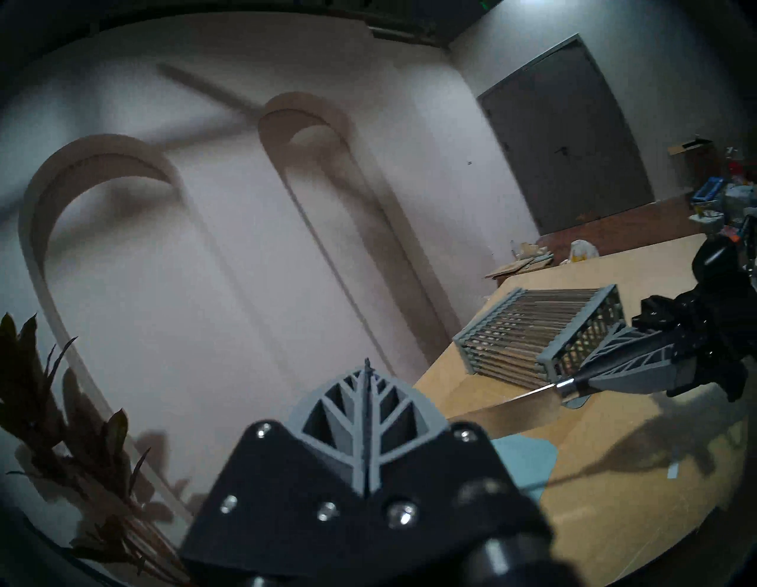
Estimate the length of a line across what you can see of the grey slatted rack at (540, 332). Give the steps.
Actual size ≈ 30.7 cm
Opposite edges: (463, 362), (621, 303)
Size in pixels = √((621 − 463)² + (362 − 303)²) = 169 px
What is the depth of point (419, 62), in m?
3.17
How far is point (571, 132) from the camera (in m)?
3.07
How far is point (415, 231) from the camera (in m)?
2.18
